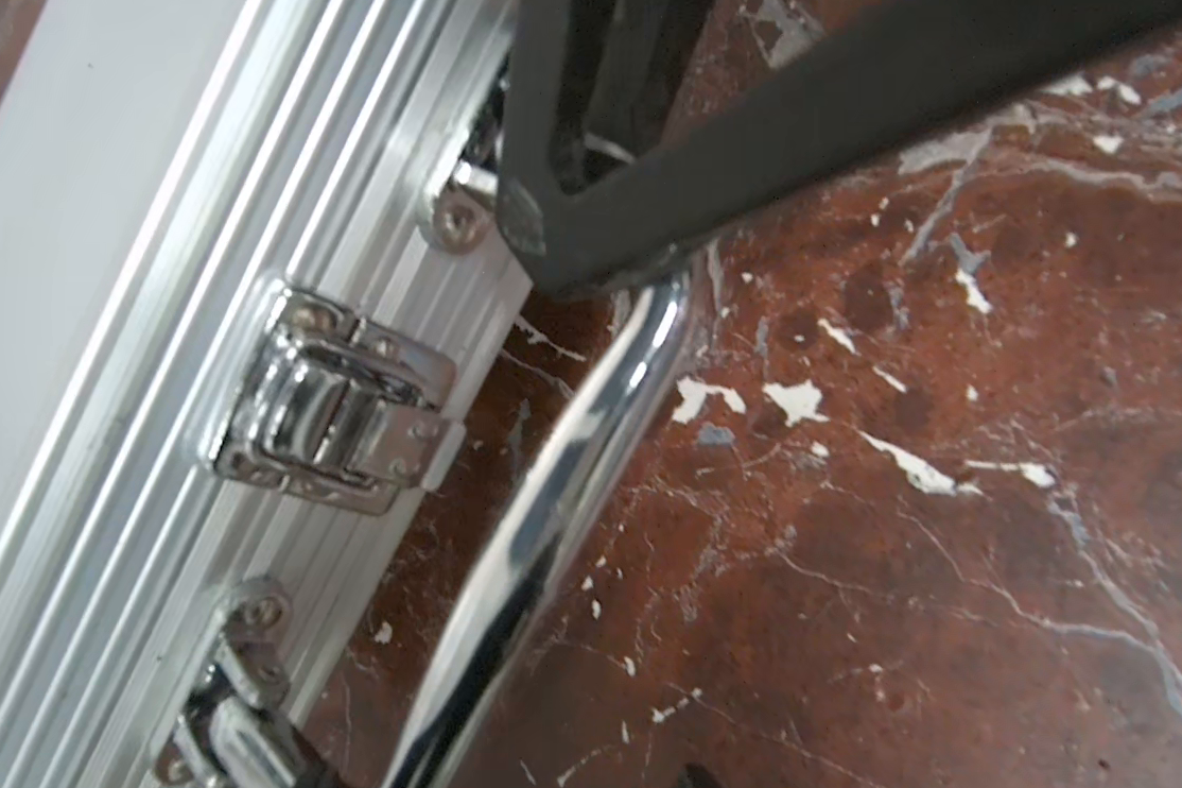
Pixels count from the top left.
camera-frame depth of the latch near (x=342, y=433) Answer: 116 mm
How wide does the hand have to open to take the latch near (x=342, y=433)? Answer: 38 mm
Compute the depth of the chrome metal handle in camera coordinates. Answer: 87 mm
